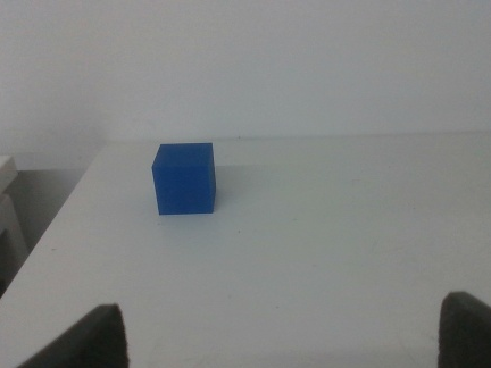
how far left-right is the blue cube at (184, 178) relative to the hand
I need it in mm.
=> 82 to the left
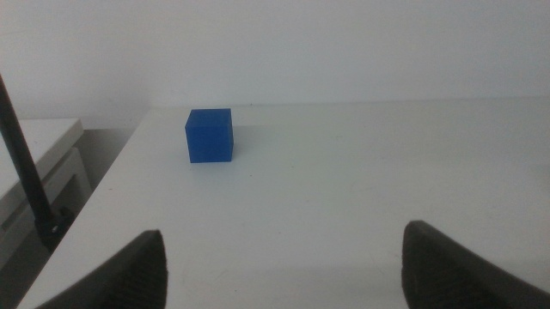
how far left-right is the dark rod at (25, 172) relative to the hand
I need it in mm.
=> 288 to the left
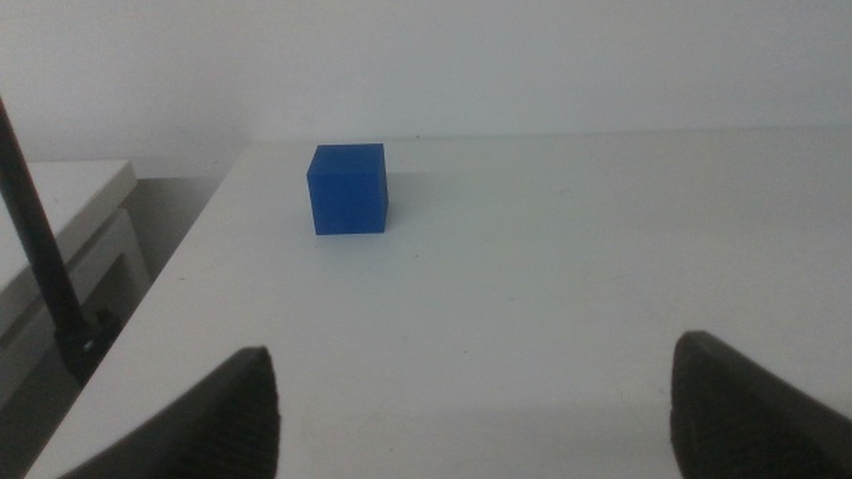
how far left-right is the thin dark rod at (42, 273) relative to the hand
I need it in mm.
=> 291 to the left
